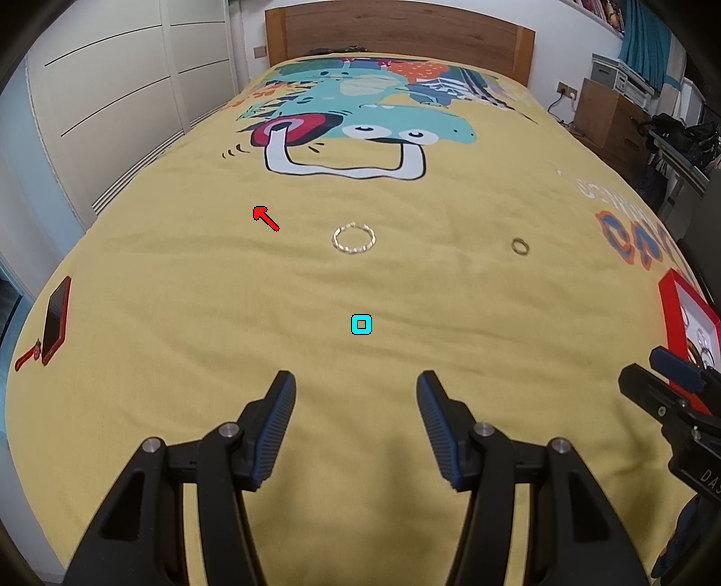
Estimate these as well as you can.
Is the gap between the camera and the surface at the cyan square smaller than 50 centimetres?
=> yes
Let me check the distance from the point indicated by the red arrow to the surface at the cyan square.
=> 19.4 centimetres
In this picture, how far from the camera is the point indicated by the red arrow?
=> 29.3 centimetres
